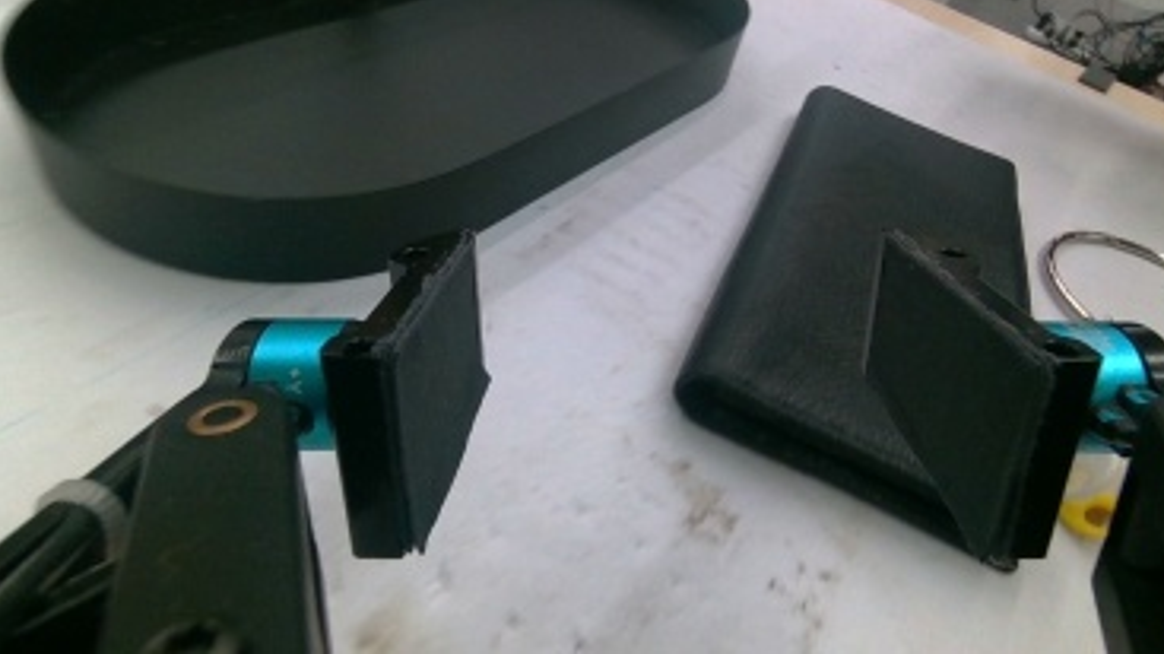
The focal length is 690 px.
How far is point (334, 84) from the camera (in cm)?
26.1
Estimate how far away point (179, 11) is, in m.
0.25
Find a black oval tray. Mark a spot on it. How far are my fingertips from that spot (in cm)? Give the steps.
Where the fingertips would meet: pixel (674, 318), depth ≈ 11.4 cm
Black oval tray: pixel (296, 112), depth ≈ 24.4 cm
Ahead = object depth − fingertip depth = 24.4 − 11.4 = 13.0 cm
Right of the fingertips ≈ -12.3 cm
Down from the fingertips ≈ -6.4 cm
Distance = √(ahead² + right² + down²) = √(13.0² + (-12.3)² + (-6.4)²) = 19.0 cm
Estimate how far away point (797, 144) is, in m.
0.27
